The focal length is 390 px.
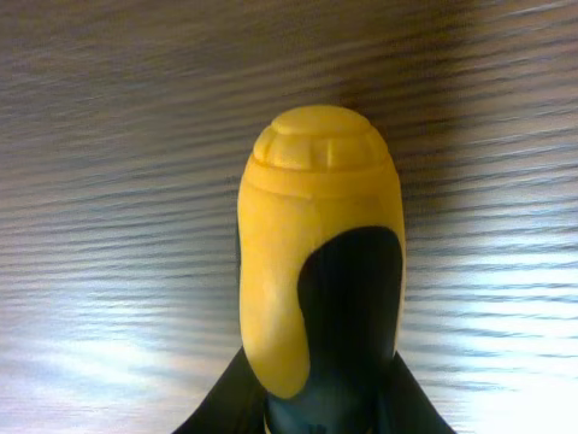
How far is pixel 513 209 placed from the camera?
7.5cm

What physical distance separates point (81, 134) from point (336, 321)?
77 mm

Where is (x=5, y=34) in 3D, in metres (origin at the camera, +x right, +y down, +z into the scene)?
(-0.065, -0.042, 0.093)

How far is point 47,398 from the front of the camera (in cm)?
14.7

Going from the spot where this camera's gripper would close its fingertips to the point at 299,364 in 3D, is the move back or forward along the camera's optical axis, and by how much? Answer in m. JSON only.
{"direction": "back", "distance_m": 0.030}

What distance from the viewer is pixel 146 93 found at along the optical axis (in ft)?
0.29

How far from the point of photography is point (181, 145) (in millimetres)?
91

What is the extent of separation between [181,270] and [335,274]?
0.186 feet

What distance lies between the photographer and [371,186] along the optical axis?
0.208 feet

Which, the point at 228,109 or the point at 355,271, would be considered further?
the point at 228,109

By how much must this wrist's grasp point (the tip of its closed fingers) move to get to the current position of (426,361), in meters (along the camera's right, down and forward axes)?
(0.028, 0.001, 0.000)

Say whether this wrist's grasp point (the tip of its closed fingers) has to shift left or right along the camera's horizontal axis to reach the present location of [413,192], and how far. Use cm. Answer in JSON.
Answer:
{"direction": "right", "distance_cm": 1.9}

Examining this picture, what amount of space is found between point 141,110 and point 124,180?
0.02 metres

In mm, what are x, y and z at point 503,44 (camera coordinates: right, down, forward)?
(38, -30, 65)

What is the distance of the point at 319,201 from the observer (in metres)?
0.06

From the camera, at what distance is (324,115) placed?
66 millimetres

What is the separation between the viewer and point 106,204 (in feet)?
0.34

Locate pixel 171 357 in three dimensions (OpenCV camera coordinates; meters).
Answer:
(-0.035, 0.042, 0.120)

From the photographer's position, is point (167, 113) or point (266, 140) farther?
point (167, 113)

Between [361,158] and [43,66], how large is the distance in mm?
79

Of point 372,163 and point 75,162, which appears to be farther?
point 75,162

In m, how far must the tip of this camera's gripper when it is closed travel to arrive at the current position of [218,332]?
0.03

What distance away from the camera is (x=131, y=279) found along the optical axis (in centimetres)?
11.2

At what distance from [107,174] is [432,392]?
99 mm

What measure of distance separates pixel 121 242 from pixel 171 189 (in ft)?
0.08
